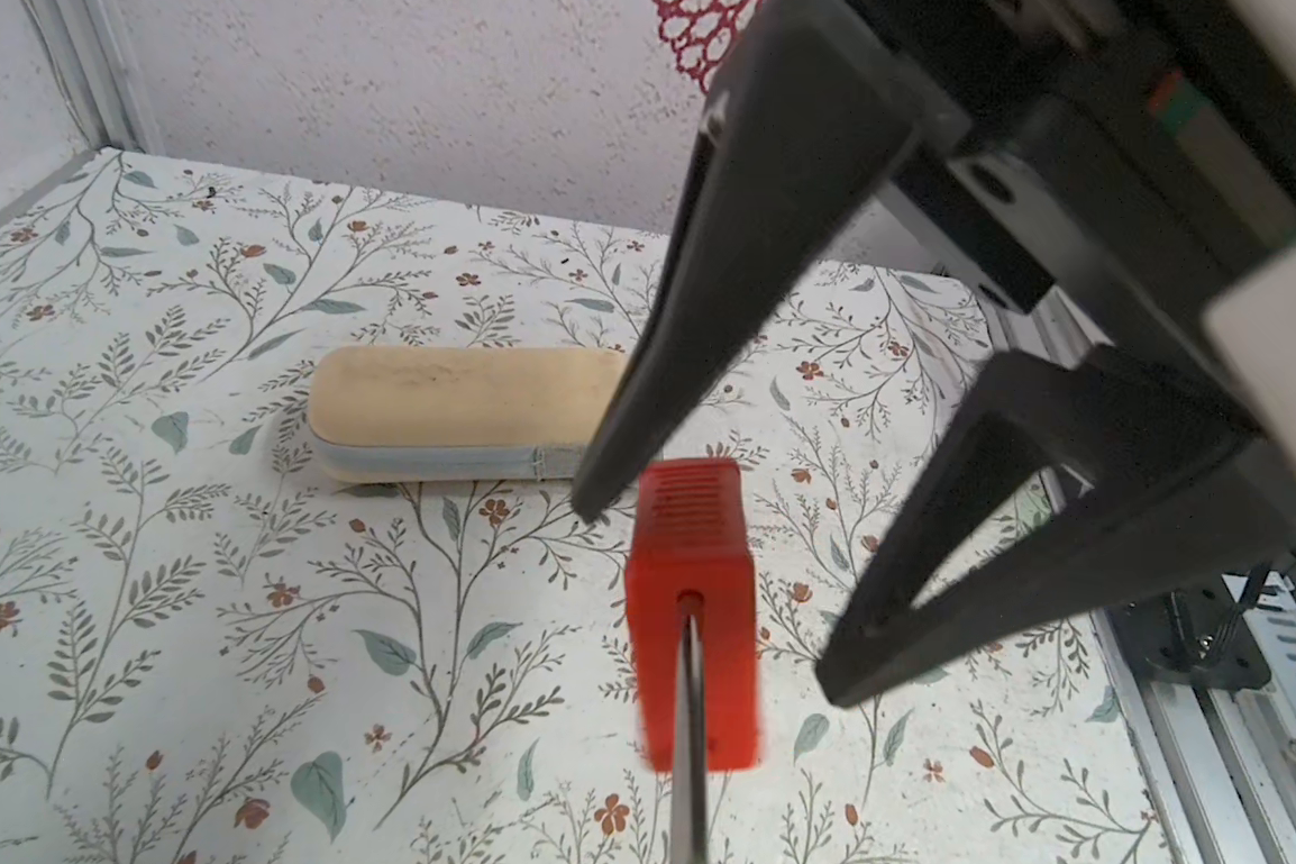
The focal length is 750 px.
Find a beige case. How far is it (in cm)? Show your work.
Pixel: (465, 417)
Edges: (466, 348), (466, 481)
Size in pixels = 481 - 348 = 133 px
True size ≈ 6.8 cm
Distance from the camera = focal length · true size / size in pixels = 750 · 6.8 / 133 = 38.3 cm
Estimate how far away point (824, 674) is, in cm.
15.1
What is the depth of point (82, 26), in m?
0.59
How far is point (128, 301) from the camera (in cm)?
48.1
